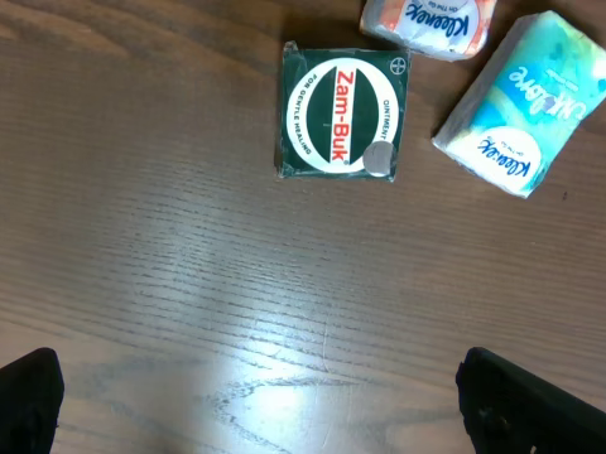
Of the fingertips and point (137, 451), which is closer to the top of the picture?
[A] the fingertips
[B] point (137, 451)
A
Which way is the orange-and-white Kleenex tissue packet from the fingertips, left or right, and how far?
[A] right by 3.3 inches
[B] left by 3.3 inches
A
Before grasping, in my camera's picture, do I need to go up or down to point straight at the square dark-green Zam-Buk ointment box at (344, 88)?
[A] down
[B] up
B
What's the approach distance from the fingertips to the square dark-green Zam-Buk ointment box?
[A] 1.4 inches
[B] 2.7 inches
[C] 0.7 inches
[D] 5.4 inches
D
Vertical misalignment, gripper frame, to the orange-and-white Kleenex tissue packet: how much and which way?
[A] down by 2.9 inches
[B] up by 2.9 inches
B
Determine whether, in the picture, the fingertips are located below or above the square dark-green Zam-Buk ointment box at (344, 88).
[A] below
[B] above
A
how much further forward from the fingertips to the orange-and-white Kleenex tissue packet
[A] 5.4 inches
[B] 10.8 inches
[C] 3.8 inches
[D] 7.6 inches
A
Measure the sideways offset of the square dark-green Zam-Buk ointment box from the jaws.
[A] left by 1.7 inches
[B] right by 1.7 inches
B
